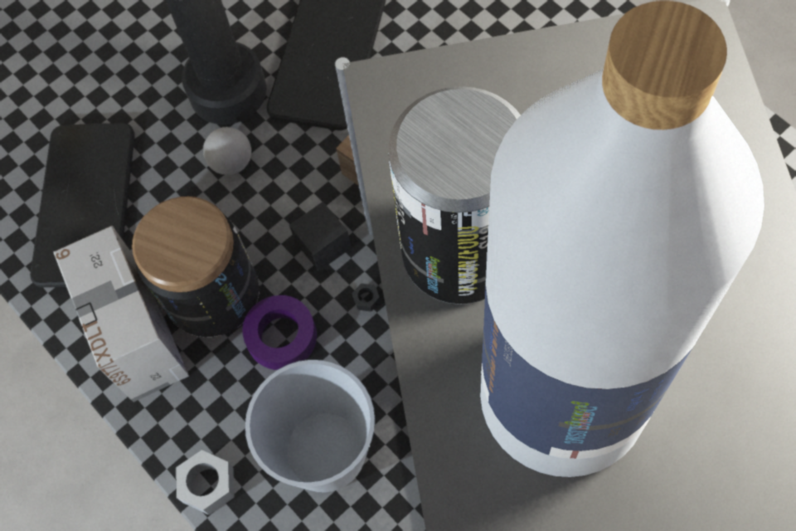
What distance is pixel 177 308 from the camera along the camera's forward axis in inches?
30.49

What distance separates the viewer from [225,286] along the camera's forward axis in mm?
767

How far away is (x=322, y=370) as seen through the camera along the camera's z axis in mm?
740

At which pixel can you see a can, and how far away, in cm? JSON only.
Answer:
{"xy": [447, 187], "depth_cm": 47.0}

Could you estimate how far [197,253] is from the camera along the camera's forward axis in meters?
0.748

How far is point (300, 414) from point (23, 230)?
29.7 centimetres

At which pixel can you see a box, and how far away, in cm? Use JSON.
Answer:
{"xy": [119, 315], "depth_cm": 75.2}

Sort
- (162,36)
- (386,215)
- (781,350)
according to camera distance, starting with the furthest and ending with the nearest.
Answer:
(162,36) → (386,215) → (781,350)

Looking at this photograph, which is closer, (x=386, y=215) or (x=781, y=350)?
(x=781, y=350)

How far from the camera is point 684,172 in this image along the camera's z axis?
293mm

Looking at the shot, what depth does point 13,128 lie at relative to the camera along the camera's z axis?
92.6cm

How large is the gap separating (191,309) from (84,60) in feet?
1.015

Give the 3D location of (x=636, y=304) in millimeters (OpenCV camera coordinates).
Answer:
(73, 12, 322)

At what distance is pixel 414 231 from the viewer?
510 mm

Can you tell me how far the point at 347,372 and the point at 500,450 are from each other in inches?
8.11

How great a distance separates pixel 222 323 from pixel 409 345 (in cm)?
28.0

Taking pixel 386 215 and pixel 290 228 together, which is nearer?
pixel 386 215

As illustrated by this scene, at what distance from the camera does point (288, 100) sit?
911 millimetres

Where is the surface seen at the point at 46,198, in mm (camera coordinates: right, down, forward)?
(-297, -56, 886)
